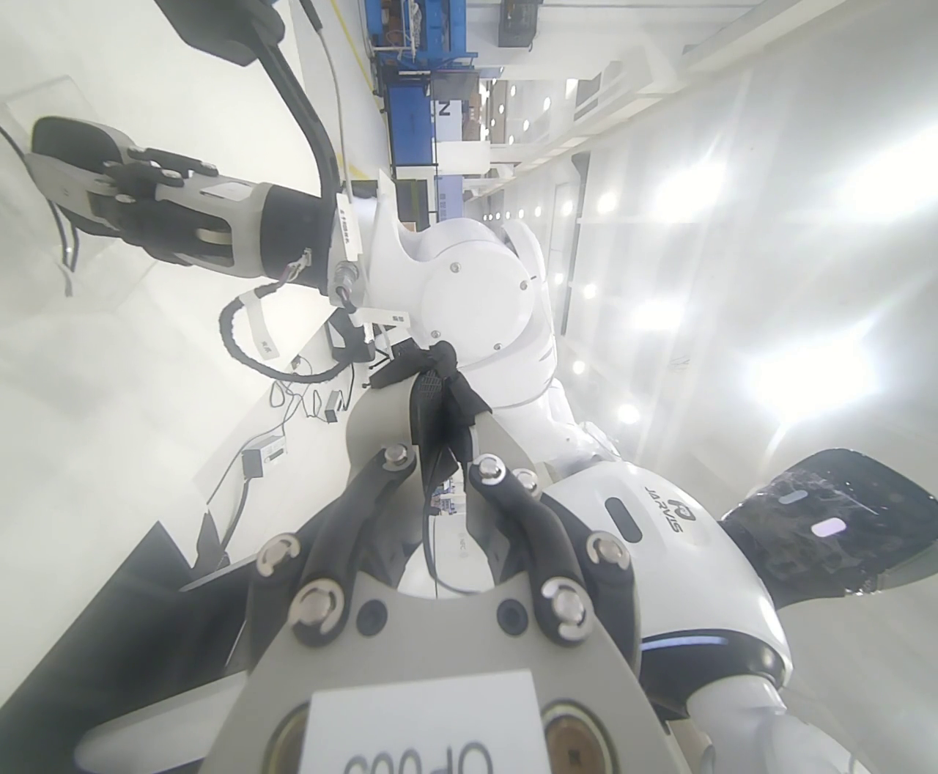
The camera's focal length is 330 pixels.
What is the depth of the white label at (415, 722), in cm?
4.8
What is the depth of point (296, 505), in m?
1.978
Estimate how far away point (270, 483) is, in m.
1.697
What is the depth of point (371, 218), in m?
0.191
